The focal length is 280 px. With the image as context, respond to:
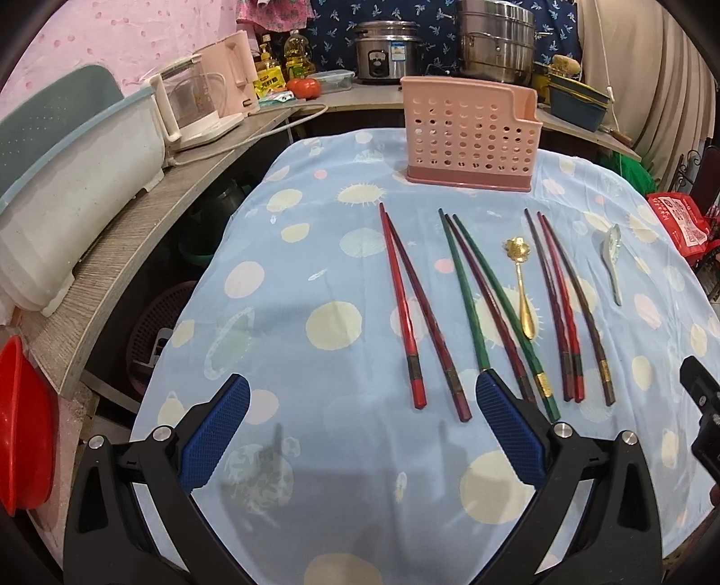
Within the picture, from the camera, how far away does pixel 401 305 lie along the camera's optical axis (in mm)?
230

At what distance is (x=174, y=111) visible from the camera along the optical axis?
1.316 feet

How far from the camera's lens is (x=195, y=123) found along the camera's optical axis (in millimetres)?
439

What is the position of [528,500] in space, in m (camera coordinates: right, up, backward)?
(0.109, -0.136, -0.116)

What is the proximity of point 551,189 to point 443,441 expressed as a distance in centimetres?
38.5

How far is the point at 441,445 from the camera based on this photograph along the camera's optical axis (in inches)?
6.11

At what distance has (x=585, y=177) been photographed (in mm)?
330

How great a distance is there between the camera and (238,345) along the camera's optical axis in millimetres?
217

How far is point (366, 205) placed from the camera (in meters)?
0.330

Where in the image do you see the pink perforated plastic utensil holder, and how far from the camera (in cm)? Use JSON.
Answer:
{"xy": [470, 135], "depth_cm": 28.6}

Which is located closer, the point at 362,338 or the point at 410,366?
the point at 410,366

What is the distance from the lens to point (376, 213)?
1.037ft

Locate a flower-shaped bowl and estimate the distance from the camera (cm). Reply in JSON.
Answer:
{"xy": [517, 249], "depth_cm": 24.6}

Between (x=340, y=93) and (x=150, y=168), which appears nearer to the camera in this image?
(x=150, y=168)

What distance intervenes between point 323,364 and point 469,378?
0.109 meters

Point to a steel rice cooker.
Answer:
[387,52]

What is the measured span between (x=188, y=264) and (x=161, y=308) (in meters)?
0.144

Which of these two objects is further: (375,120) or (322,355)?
(375,120)

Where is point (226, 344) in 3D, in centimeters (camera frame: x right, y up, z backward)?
(-11.7, -4.6, -21.8)

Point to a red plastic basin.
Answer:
[23, 428]

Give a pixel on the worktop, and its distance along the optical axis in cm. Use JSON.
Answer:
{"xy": [279, 405], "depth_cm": 18.2}

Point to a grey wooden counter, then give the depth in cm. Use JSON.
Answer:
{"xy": [135, 234], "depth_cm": 26.4}

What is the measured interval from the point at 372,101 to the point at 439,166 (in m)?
0.445
